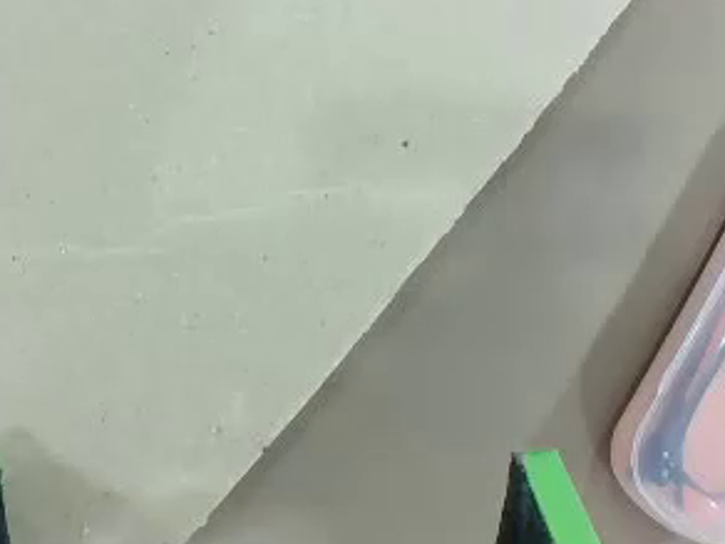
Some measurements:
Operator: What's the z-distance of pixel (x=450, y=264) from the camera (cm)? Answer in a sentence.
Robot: Pixel (x=450, y=264) is at a depth of 25.6cm.
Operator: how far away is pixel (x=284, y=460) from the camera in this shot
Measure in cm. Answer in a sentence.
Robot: The image puts pixel (x=284, y=460) at a depth of 24.3cm.
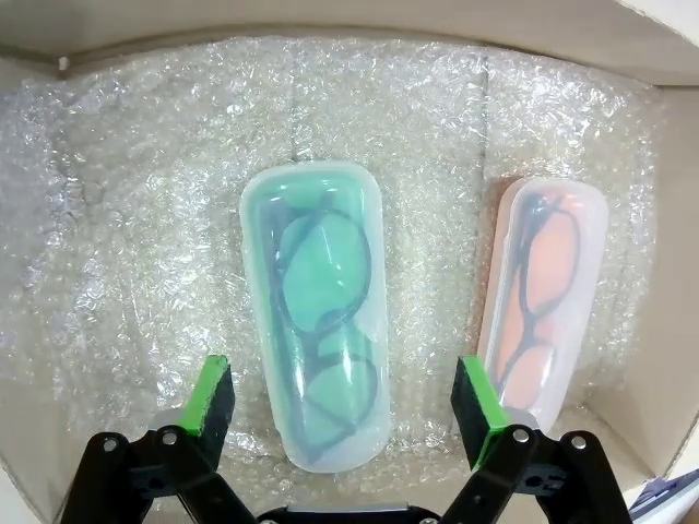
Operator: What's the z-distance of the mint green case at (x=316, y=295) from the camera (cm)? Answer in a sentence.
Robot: The mint green case at (x=316, y=295) is at a depth of 17.8cm.
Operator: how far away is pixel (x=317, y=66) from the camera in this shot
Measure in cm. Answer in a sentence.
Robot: The image puts pixel (x=317, y=66) at a depth of 15.5cm.
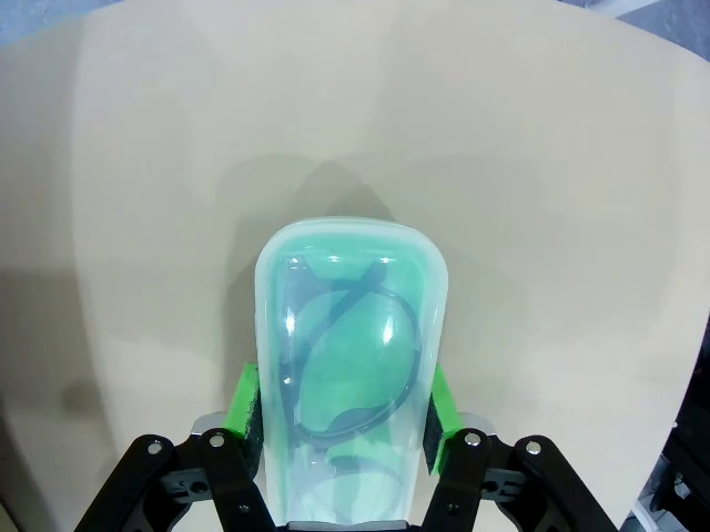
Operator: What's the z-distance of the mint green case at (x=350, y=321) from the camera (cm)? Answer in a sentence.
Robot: The mint green case at (x=350, y=321) is at a depth of 12.1cm.
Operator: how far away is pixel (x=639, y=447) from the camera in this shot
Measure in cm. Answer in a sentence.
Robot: The image puts pixel (x=639, y=447) at a depth of 19.5cm.
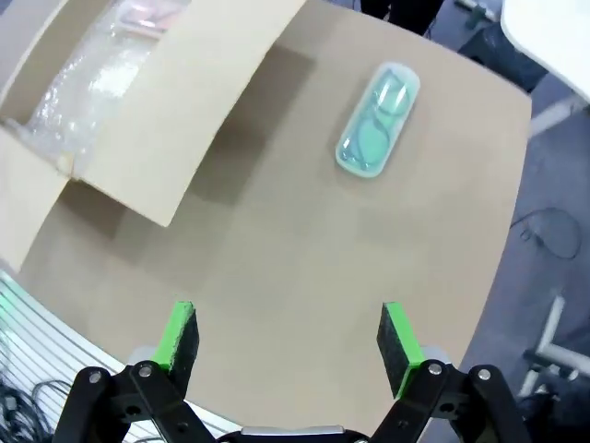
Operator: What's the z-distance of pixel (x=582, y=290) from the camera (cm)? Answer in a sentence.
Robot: Pixel (x=582, y=290) is at a depth of 107.7cm.
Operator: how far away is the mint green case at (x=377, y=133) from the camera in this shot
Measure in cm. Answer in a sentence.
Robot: The image puts the mint green case at (x=377, y=133) at a depth of 38.0cm.
